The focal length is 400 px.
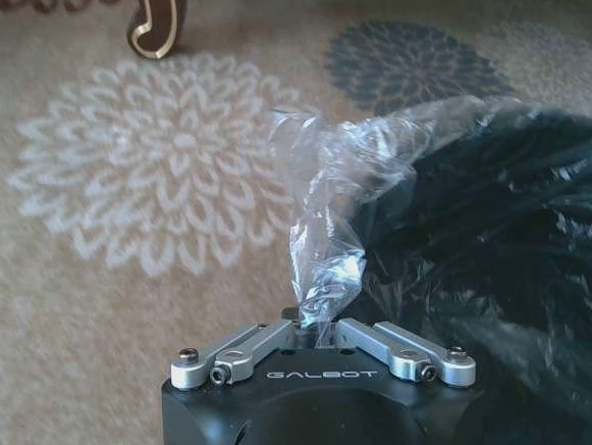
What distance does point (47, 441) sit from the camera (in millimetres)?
359

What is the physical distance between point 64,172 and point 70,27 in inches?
13.82

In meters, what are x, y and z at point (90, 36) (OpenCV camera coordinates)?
(-0.366, -0.331, 0.702)

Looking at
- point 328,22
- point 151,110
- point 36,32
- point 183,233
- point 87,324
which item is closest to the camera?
point 87,324

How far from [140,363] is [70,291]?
0.12 metres

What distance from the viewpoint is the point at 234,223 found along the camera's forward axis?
20.65 inches

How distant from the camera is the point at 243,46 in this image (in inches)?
29.58

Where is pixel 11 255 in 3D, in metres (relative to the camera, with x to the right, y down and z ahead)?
(-0.327, 0.038, 0.453)

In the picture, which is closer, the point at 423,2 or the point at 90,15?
the point at 90,15

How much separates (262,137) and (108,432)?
17.06 inches

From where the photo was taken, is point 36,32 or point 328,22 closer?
point 36,32

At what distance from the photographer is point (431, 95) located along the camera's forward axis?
75.0cm

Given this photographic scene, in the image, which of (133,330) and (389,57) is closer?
(133,330)

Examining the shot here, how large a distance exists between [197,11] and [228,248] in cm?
55.1

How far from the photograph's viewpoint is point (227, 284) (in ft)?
1.55

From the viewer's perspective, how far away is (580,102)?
80.7cm

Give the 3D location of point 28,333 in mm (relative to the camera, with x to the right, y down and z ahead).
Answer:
(-278, 115, 408)

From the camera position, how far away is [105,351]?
0.41 metres

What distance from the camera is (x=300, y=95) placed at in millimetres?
693

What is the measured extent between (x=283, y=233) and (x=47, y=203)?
11.87 inches

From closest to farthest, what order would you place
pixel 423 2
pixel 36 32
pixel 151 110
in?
pixel 151 110
pixel 36 32
pixel 423 2

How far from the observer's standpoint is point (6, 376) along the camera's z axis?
0.38 m

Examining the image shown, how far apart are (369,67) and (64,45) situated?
54.5 cm
